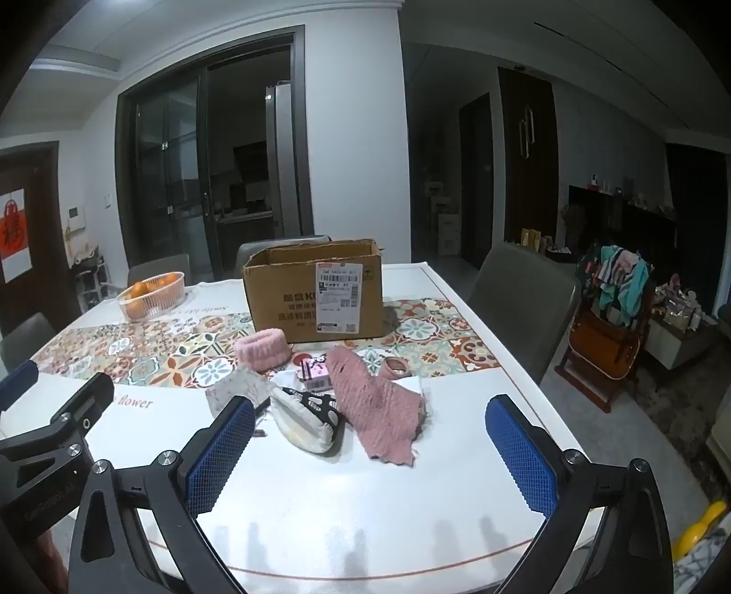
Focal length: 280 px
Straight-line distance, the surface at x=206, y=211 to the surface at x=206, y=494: 197.9 cm.
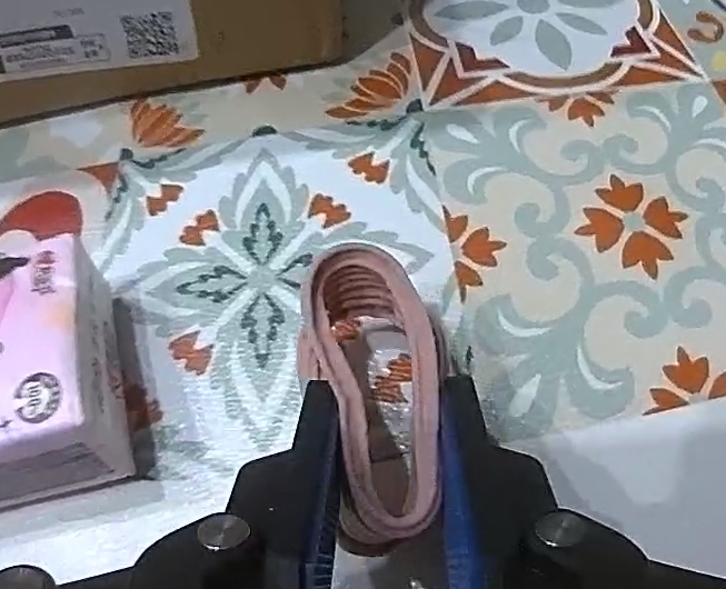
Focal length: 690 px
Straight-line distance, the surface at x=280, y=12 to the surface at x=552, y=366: 12.1 cm.
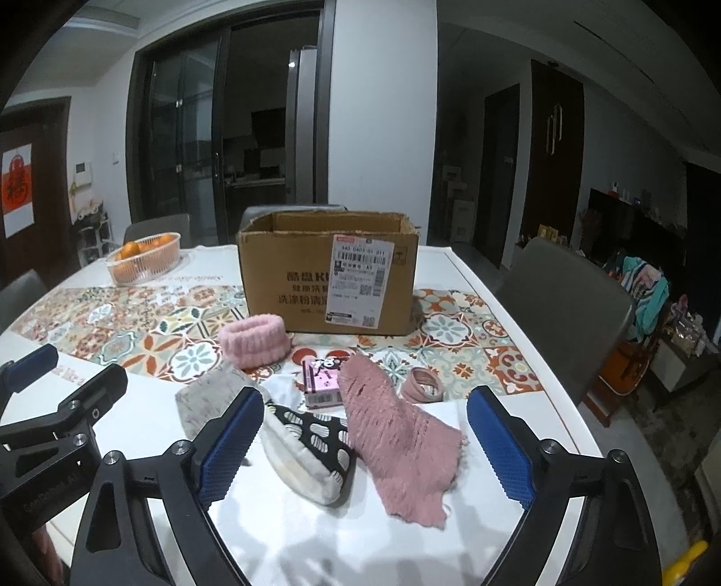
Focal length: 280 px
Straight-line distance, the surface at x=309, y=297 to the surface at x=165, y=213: 197.2 cm.
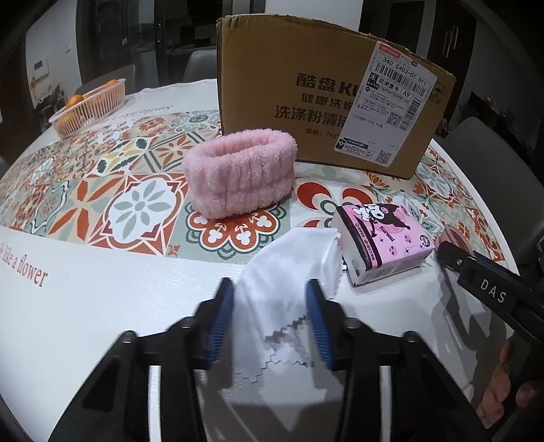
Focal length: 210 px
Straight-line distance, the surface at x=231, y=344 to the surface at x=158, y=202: 13.4 cm.
